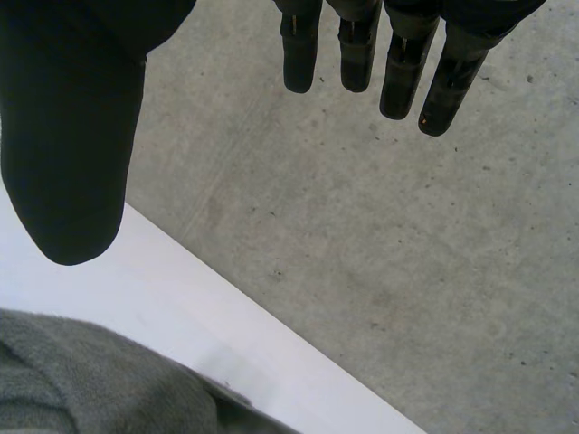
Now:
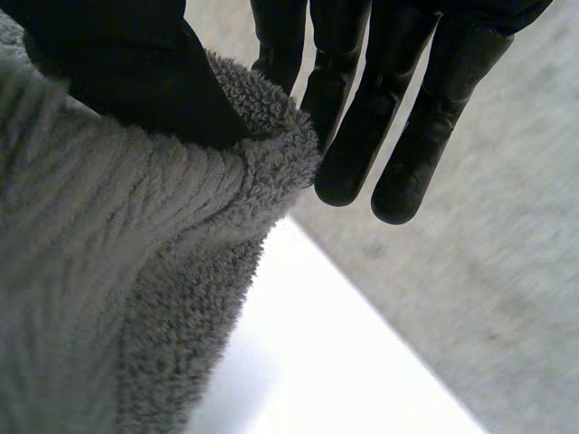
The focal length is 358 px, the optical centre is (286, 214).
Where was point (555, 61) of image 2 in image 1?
[376, 119]
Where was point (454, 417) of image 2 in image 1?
[357, 394]
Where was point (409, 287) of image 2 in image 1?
[308, 300]
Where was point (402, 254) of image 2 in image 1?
[298, 275]
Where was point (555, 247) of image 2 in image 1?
[400, 250]
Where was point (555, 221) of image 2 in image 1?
[397, 232]
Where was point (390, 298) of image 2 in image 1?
[295, 312]
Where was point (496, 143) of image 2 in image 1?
[349, 180]
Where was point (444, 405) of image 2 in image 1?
[348, 387]
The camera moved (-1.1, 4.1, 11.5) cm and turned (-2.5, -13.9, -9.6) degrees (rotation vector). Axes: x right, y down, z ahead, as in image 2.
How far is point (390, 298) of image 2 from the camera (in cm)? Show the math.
Match in image 1: (295, 312)
Lens distortion: small
With the camera's turn undone = (295, 312) rotated by (2.5, 13.9, 9.6) degrees = (367, 306)
Parallax in x = 367 - 390 = -23 px
Pixels from centre = 367 - 286 = 81 px
Depth = (focal length * move right - pixels from centre * move ahead) / parallax = (358 * (-1.1) - 81 * 11.5) / (-23) = (-393.8 - 931.5) / (-23) = -1325.3 / (-23) = 57.6 cm
